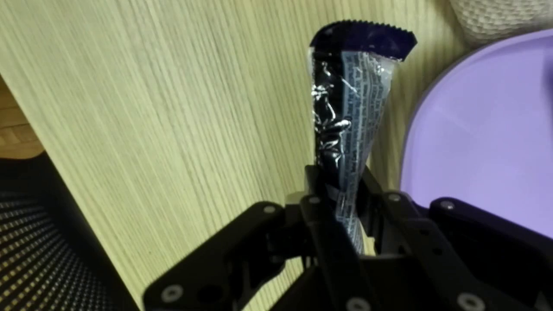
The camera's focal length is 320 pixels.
1. What is the depth value of point (60, 72) in cm? Leave out the unit.
21.2
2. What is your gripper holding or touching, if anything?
The gripper is holding a narrow item in a shiny, dark wrapper.
3. Point (373, 66) is how far from the camera in cm? Leave out the unit.
13.2
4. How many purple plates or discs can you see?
There is one light purple round item in view.
5. Q: distance between point (93, 215) and the dark shiny-wrapped bar @ (346, 108) in cm? Leave out the unit.
23.1
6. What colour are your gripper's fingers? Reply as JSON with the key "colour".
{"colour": "black"}
